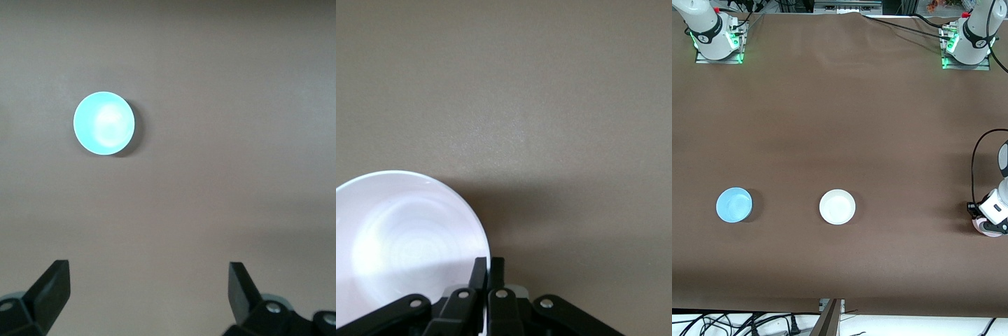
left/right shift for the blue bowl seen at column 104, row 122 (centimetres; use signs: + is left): 12
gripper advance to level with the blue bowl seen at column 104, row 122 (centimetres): 41
